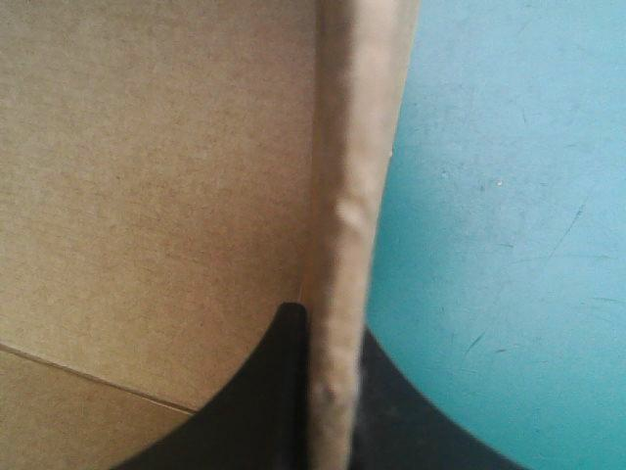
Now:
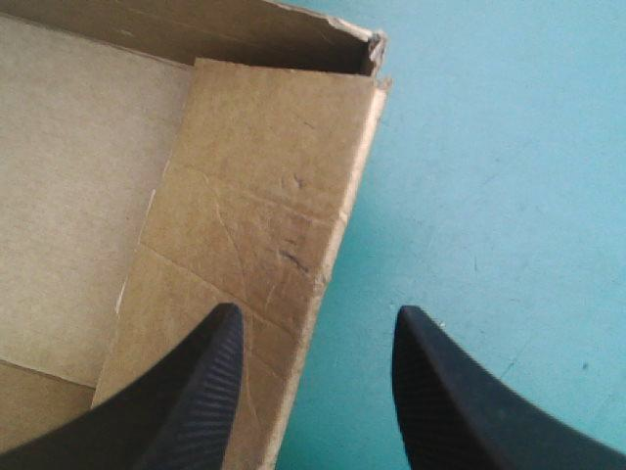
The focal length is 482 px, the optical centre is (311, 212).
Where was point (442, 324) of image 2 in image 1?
[499, 183]
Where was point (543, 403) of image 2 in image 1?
[620, 247]
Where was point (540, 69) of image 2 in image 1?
out of view
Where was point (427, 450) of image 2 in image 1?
on the gripper
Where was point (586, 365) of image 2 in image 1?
out of view
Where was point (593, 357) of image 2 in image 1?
out of view
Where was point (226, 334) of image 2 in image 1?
on the gripper
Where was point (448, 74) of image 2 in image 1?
out of view
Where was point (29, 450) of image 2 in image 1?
on the gripper
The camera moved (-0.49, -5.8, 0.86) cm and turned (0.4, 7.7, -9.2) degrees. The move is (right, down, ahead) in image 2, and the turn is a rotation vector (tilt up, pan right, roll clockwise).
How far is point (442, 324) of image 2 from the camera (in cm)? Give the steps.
Same point in image 1: (499, 183)
Lens distortion: small
Corrected for the turn = (499, 183) rotated by (-0.4, -7.7, 9.2) degrees = (430, 212)
Parallax in y = 212 - 324 = -112 px
Pixels from centre = 212 - 212 = 0 px
Depth = (focal length * move down - pixels from centre * move ahead) / parallax = (482 * (-5.8) - 0 * 0.86) / (-112) = (-2795.6 - 0) / (-112) = -2795.6 / (-112) = 25.0 cm
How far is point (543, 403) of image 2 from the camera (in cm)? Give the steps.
Same point in image 1: (620, 247)
Lens distortion: small
Corrected for the turn = (620, 247) rotated by (-0.4, -7.7, 9.2) degrees = (527, 288)
Parallax in y = 288 - 403 = -115 px
Pixels from centre = 288 - 212 = 76 px
Depth = (focal length * move down - pixels from centre * move ahead) / parallax = (482 * (-5.8) - 76 * 0.86) / (-115) = (-2795.6 - 65.36) / (-115) = -2860.96 / (-115) = 24.9 cm
